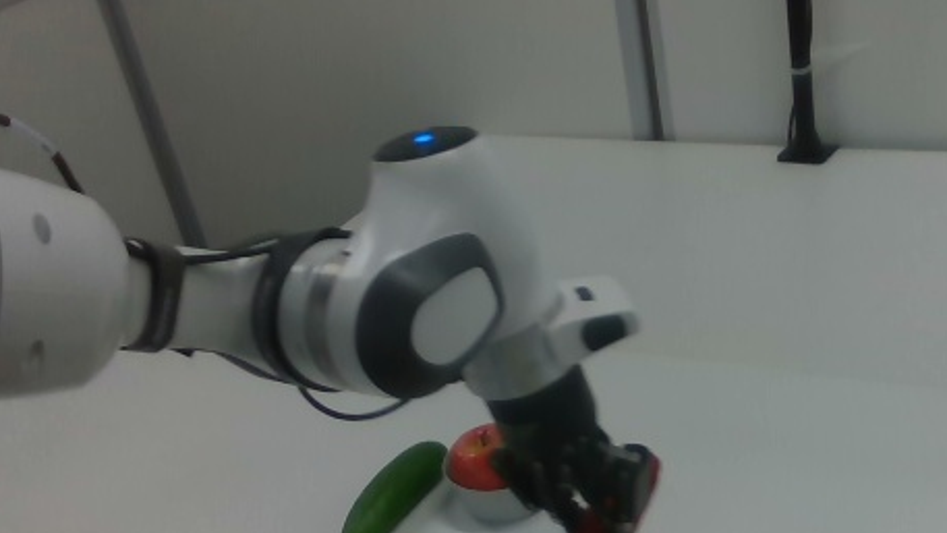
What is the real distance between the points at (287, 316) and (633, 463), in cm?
26.5
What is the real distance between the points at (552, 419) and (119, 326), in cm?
33.4
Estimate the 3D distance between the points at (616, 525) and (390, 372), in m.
0.269
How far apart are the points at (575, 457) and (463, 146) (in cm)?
24.9
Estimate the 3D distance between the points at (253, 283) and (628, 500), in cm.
30.5
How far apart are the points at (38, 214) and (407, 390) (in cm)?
24.8
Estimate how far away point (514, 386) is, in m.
0.851
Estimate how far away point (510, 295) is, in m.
0.819
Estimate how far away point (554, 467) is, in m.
0.935
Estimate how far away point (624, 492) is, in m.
0.914
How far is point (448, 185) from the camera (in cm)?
77.0
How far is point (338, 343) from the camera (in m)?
0.743
